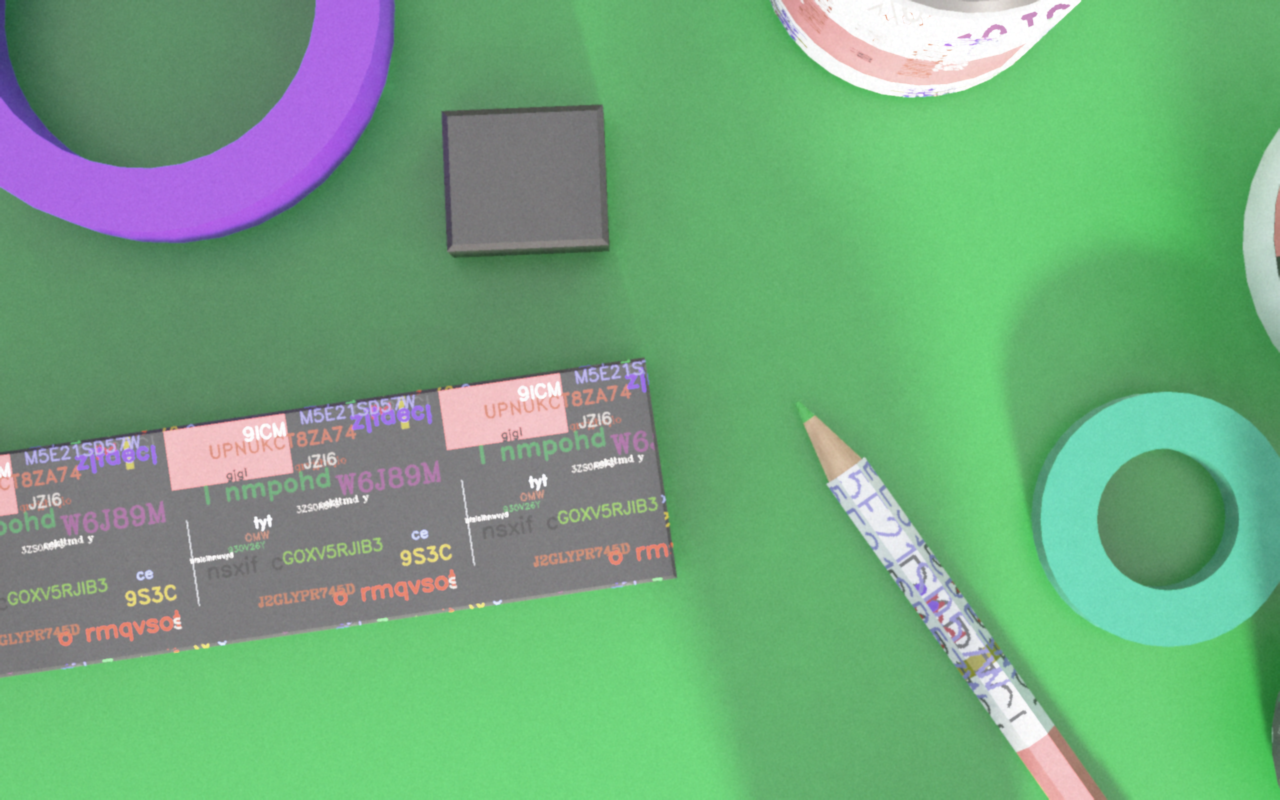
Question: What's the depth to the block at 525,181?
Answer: approximately 79.4 centimetres

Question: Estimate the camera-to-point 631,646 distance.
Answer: approximately 82.7 centimetres

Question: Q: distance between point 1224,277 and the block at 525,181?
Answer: approximately 16.4 centimetres

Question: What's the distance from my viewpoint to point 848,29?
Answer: approximately 73.8 centimetres

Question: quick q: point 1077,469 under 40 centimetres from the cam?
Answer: no

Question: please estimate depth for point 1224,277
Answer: approximately 82.8 centimetres

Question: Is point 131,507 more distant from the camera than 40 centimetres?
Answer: yes

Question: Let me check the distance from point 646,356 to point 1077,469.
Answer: approximately 10.2 centimetres

